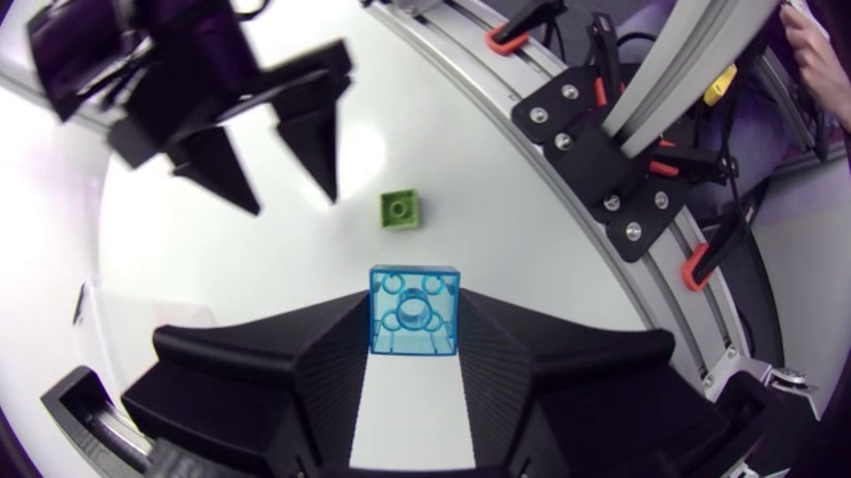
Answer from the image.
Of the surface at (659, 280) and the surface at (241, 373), the surface at (659, 280) is lower.
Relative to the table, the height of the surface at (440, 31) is 34 millimetres.
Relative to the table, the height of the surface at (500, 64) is 40 millimetres.
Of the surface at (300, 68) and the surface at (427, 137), the surface at (300, 68) is higher.
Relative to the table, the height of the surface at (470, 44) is 40 millimetres.
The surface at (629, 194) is 49 millimetres above the table.
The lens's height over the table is 266 millimetres.
